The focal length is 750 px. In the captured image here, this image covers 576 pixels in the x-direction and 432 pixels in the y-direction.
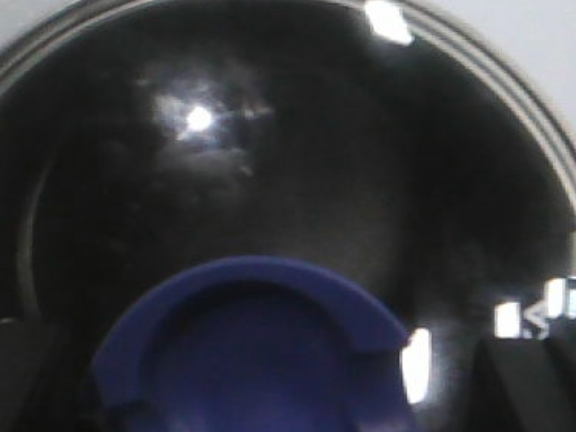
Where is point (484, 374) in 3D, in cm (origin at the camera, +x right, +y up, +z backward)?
(2.7, -2.2, -10.5)

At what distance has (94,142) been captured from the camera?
0.245 m

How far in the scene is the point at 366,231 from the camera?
24.7 centimetres

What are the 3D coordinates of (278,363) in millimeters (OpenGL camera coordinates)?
(-2, -26, -131)

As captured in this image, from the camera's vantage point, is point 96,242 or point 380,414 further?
point 96,242

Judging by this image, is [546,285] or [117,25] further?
[546,285]

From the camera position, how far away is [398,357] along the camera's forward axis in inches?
5.03

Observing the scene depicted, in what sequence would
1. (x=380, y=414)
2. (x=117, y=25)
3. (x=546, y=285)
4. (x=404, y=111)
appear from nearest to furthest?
(x=380, y=414) < (x=117, y=25) < (x=546, y=285) < (x=404, y=111)

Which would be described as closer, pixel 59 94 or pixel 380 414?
pixel 380 414

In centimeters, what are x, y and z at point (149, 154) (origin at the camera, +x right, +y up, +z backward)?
(-4.5, 2.0, -24.5)

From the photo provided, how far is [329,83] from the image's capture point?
0.243m

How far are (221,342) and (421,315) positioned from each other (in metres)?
0.135

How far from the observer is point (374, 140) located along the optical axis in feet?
0.805

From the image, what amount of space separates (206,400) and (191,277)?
2.3 cm

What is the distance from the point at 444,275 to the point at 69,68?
0.456 feet

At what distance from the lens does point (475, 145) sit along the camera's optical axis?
0.192m

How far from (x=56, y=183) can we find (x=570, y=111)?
177 mm

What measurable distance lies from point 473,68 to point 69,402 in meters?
0.114

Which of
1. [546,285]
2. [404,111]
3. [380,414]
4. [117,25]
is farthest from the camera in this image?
[404,111]

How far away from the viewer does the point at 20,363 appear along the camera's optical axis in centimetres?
9.6

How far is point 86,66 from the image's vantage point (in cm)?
17.5

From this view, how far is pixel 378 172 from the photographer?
24.6 cm

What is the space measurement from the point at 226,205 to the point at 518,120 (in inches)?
4.11
